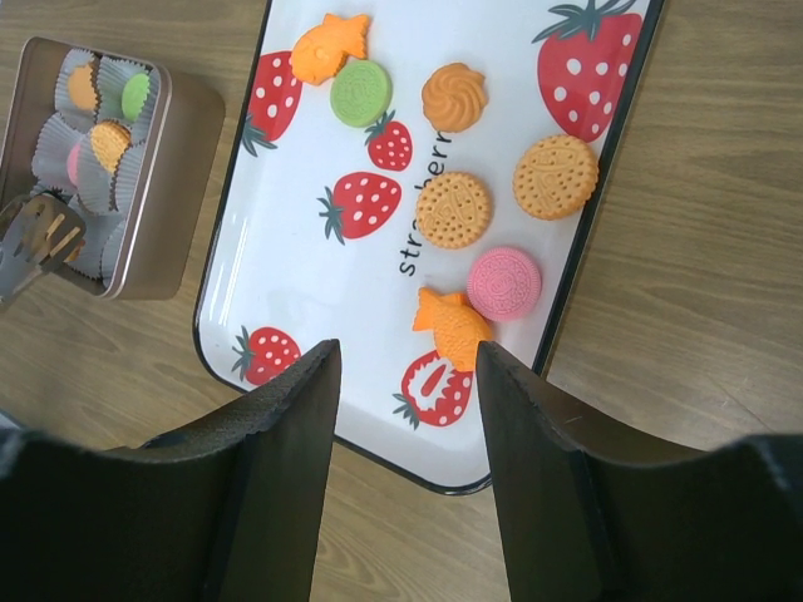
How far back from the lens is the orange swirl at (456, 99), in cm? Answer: 29.7 cm.
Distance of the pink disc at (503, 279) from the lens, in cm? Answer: 28.9 cm.
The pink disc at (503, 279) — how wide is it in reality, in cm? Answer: 4.2 cm.
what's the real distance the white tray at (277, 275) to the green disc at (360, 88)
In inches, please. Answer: 5.7 in.
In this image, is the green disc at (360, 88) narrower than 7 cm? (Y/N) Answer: Y.
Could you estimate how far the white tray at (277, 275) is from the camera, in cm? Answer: 36.8 cm.
